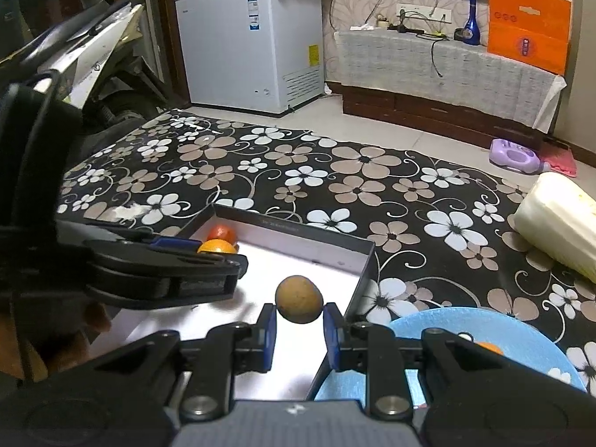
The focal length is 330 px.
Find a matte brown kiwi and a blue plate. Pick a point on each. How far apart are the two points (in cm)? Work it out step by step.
Matte brown kiwi: at (299, 298), depth: about 14.5 cm
Blue plate: at (526, 348), depth: about 19.3 cm
Gap across the image: about 18.3 cm
Depth gap = 19.3 - 14.5 = 4.8 cm
Total distance = sqrt(gap across the image^2 + depth gap^2) = sqrt(18.3^2 + 4.8^2) = 18.9 cm
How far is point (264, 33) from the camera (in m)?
1.571
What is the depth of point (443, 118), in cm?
153.9
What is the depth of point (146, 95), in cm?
128.4
